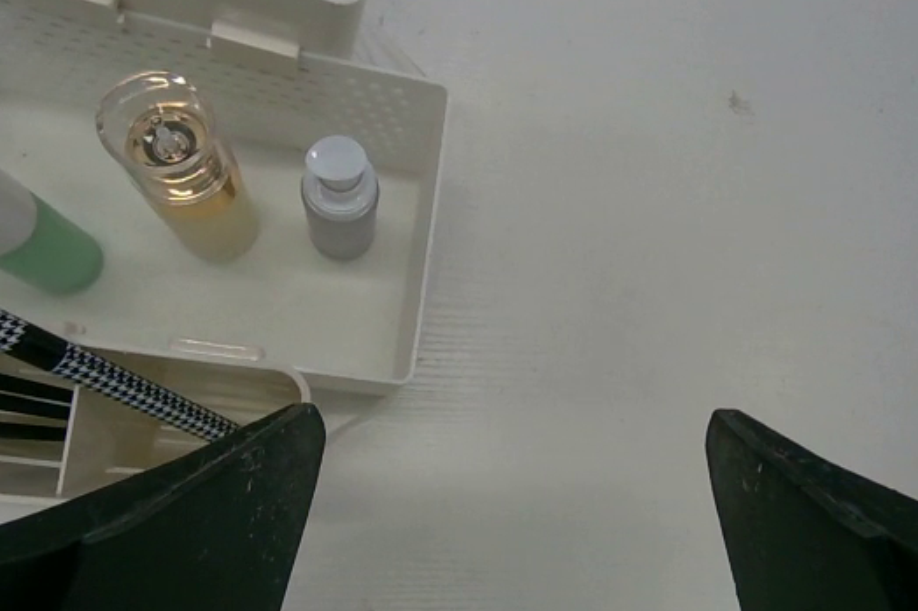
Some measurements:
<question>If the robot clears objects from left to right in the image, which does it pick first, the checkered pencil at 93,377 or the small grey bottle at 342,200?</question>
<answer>the checkered pencil</answer>
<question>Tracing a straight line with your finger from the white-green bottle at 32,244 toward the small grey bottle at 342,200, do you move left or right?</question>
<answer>right</answer>
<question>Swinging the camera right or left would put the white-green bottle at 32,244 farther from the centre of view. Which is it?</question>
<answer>right</answer>
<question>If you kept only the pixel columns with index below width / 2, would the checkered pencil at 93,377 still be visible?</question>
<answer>yes</answer>
